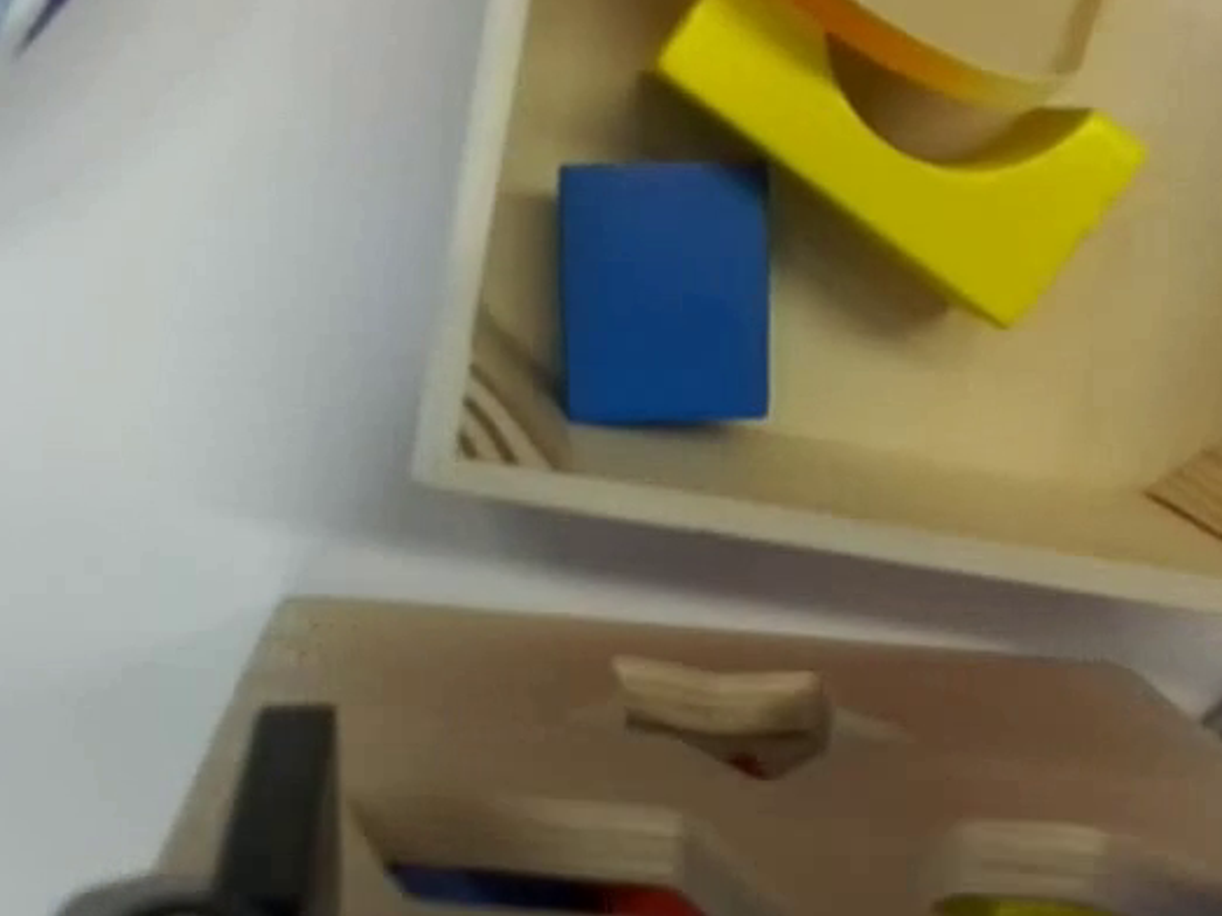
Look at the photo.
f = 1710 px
camera range to the blue block at 660,220: 24.0 centimetres
the blue block at 660,220_width: 2.9 centimetres
sensor-to-yellow block at 982,216 distance: 22.6 centimetres
the yellow block at 982,216–the blue block at 660,220 distance: 4.3 centimetres
